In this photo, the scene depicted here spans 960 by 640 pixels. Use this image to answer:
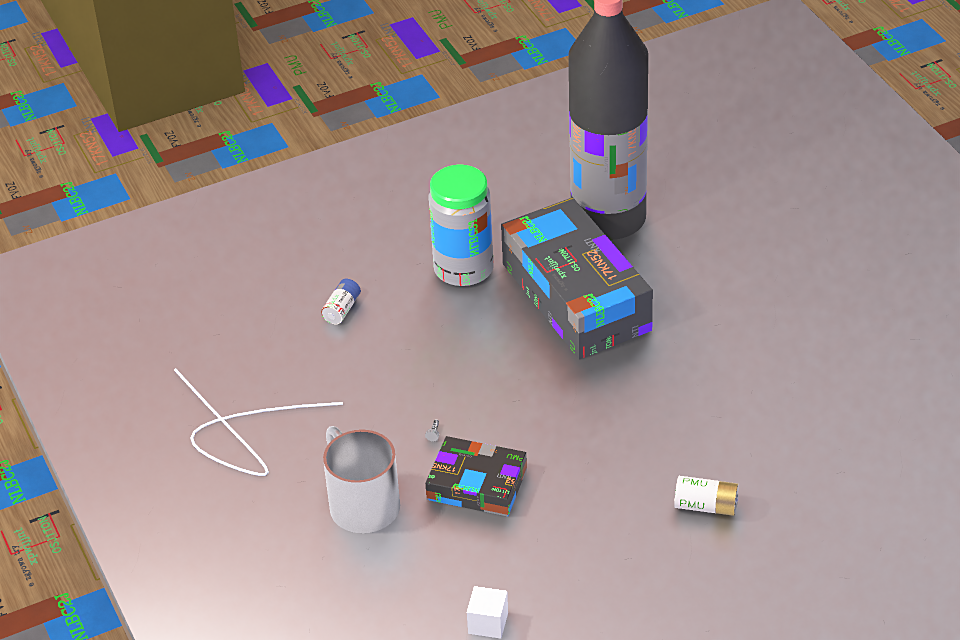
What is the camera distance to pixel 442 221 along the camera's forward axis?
8.061 feet

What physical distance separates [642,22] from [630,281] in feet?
6.580

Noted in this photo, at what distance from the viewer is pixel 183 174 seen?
4.069 meters

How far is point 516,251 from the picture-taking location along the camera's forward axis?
249.0 cm

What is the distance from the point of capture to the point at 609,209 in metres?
2.539

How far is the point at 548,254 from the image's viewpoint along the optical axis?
2463 millimetres

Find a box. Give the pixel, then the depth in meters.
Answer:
(476, 476), 2.275 meters

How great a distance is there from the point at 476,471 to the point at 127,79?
2018 mm

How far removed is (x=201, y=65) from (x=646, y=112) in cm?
182.8

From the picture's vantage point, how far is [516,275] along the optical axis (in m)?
2.518

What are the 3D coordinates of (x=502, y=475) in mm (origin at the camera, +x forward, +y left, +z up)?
(2274, -23, -159)

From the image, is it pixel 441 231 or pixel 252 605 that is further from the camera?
pixel 441 231

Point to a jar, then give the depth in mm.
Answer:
[461,225], 2453 mm

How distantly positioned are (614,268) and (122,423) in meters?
0.560

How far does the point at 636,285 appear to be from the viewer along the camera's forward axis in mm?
2420

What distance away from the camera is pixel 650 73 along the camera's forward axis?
9.175 feet

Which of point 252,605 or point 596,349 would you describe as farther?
point 596,349

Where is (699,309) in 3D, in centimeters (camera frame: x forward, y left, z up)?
(248.0, -24.5, 1.2)

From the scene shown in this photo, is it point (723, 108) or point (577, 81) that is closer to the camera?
point (577, 81)
